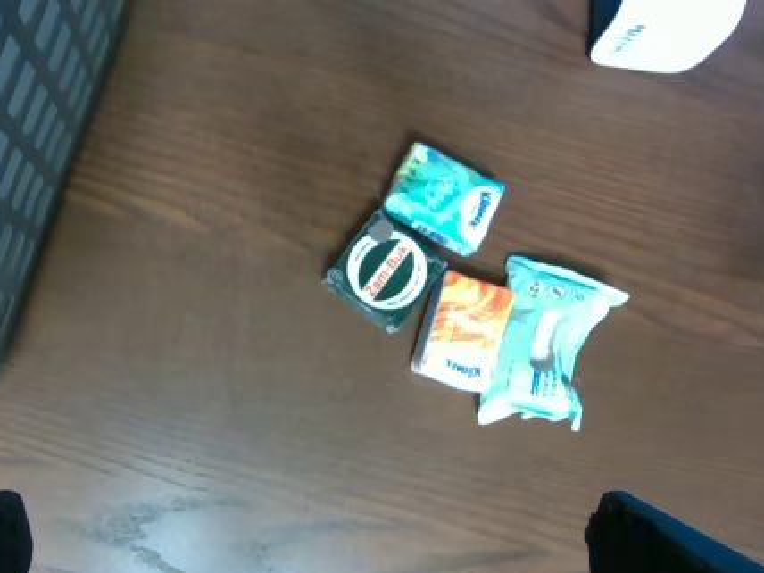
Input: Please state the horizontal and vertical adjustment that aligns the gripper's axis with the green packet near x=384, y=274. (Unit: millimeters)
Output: right by 55mm; down by 74mm
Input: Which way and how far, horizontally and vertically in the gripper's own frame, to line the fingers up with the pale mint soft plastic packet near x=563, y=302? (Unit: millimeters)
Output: right by 181mm; down by 93mm
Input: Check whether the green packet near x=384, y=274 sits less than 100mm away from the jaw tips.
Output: no
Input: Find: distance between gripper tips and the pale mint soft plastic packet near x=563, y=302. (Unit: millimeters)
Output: roughly 360mm
